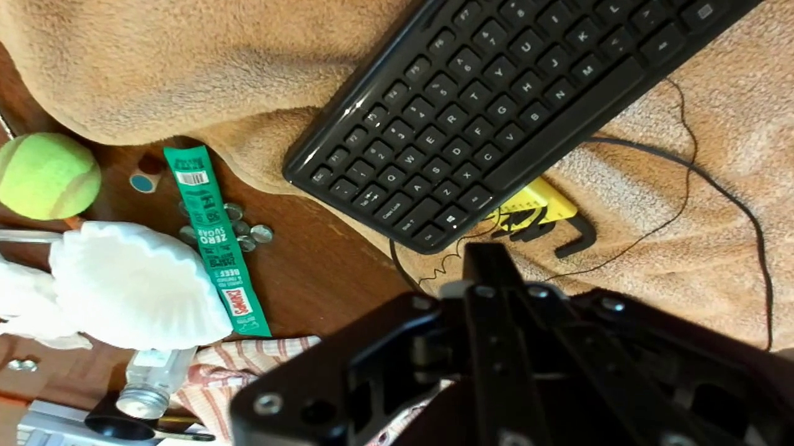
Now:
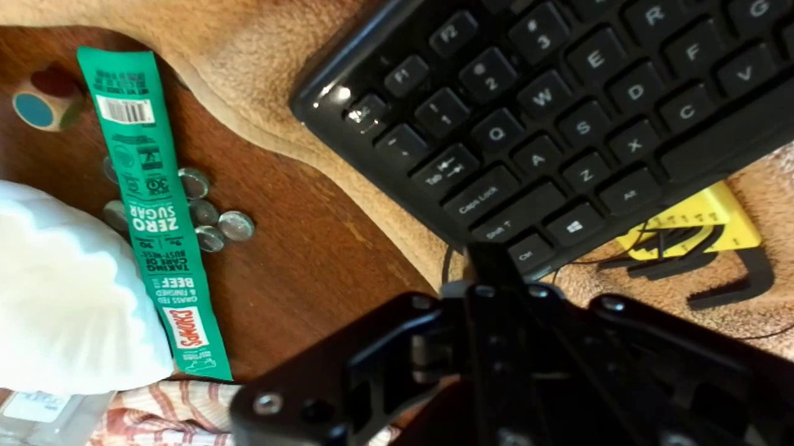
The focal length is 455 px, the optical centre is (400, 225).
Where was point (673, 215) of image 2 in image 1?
[514, 204]
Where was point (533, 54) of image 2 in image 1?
[397, 141]
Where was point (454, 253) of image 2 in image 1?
[395, 238]
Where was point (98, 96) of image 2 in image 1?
[177, 172]
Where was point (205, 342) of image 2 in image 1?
[250, 310]
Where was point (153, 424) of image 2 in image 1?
[220, 373]
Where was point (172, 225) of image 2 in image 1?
[224, 238]
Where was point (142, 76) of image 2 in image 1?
[200, 159]
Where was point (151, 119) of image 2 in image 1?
[207, 180]
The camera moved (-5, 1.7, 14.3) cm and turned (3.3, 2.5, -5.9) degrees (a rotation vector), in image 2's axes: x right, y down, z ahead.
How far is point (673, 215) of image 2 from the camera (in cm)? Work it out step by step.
In image 1: (514, 204)
Lens distortion: small
With the camera's turn undone = (514, 204) rotated by (-3.3, -2.5, 5.9) degrees = (493, 241)
Shift in x = 493 - 673 = -180 px
Pixels from centre = 493 - 400 = 93 px
Depth = (focal length * move right - pixels from centre * move ahead) / shift = (455 * (-5) - 93 * 14.3) / (-180) = (-2275 - 1329.9) / (-180) = -3604.9 / (-180) = 20.0 cm
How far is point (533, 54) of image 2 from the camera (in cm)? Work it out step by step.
In image 1: (397, 141)
Lens distortion: small
With the camera's turn undone = (397, 141) rotated by (-3.3, -2.5, 5.9) degrees = (385, 167)
Shift in x = 385 - 533 = -148 px
Pixels from centre = 385 - 400 = -15 px
Depth = (focal length * move right - pixels from centre * move ahead) / shift = (455 * (-5) - (-15) * 14.3) / (-148) = (-2275 - (-214.5)) / (-148) = -2060.5 / (-148) = 13.9 cm
